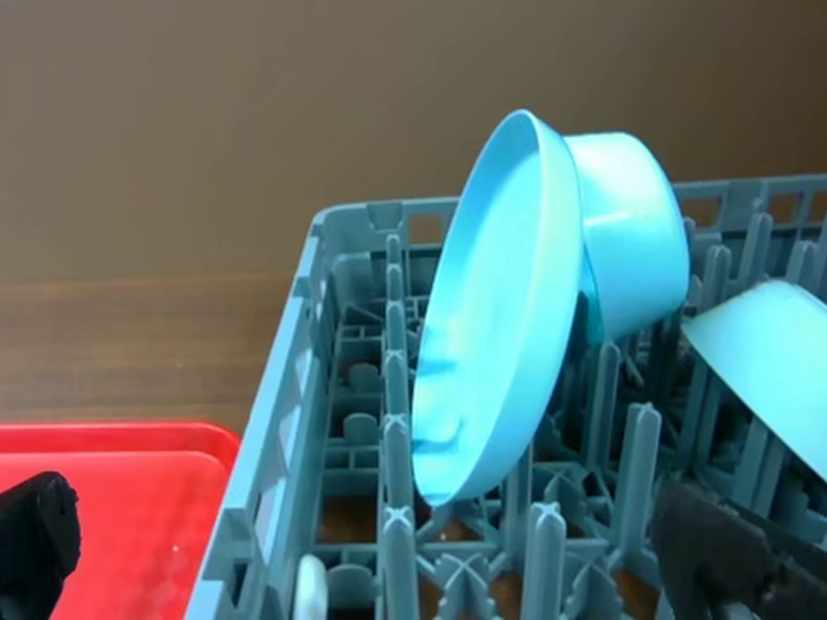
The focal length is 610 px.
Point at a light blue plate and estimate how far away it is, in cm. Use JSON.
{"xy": [510, 269], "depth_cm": 33.2}
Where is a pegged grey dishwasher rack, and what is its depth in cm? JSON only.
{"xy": [346, 513], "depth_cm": 33.4}
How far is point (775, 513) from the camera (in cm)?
28.7
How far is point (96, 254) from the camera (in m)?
0.654
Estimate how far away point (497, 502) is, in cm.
31.4
